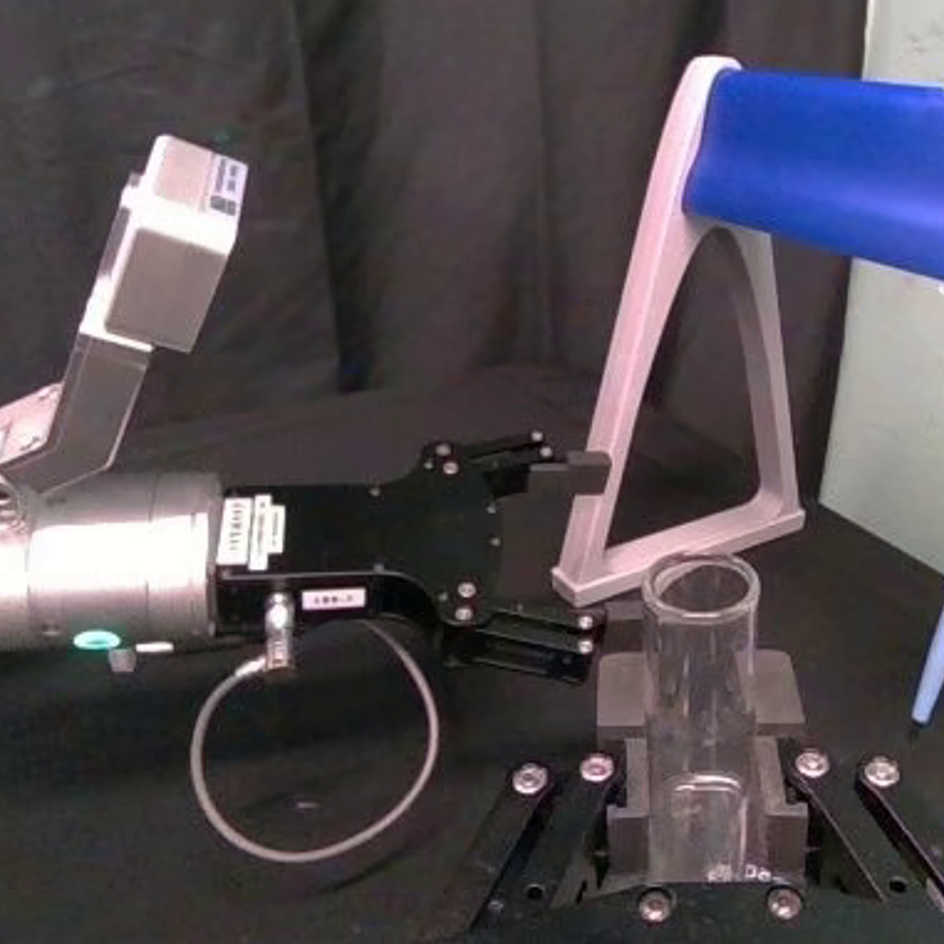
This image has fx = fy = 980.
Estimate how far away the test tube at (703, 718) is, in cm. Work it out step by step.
Actual size ≈ 1.5 cm
Endpoints: (649, 719), (755, 718)
Size in the image = sqrt((755 - 649)^2 + (719 - 718)^2) = 106 px
Distance = focal length * actual size / size in the image = 980 * 1.5 / 106 = 13.9 cm
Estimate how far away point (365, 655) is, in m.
0.476
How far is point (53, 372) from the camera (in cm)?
69.0
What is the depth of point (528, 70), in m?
0.784
